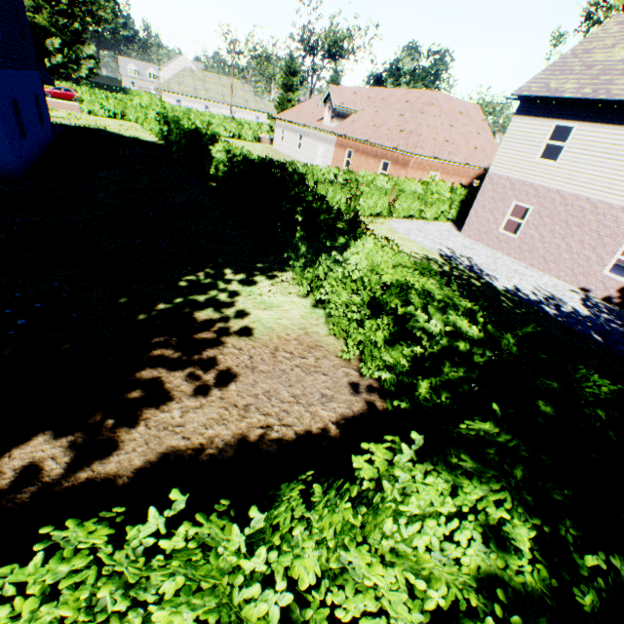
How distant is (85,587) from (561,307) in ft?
47.7

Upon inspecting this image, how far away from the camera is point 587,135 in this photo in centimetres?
1316

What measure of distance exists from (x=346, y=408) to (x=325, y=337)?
201 centimetres

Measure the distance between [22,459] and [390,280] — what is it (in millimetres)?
5429

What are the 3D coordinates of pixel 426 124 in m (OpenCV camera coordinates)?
(8.32, -13.63, 22.66)

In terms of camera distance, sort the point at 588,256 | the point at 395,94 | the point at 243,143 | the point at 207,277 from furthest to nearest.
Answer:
the point at 243,143 → the point at 395,94 → the point at 588,256 → the point at 207,277

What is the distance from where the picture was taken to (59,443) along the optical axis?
13.2ft

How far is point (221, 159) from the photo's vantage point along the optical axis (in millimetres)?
15859

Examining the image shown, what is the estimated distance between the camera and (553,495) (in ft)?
8.19

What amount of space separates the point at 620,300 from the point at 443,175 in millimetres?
14598

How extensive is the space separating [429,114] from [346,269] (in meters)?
23.6

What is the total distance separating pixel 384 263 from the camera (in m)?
5.90

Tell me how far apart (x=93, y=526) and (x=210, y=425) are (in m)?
3.20

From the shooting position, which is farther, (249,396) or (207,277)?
(207,277)

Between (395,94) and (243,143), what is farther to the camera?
(243,143)

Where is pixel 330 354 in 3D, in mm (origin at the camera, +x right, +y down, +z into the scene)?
(384, 903, 6645)

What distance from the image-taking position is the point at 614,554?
2.00 m

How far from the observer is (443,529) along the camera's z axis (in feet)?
6.38

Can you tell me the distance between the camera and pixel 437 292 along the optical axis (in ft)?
16.7

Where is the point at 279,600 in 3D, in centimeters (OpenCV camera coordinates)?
(-16, 138, 150)

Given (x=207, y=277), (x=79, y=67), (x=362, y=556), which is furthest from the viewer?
(x=79, y=67)

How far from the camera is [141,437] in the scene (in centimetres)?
430

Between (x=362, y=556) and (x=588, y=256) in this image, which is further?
(x=588, y=256)
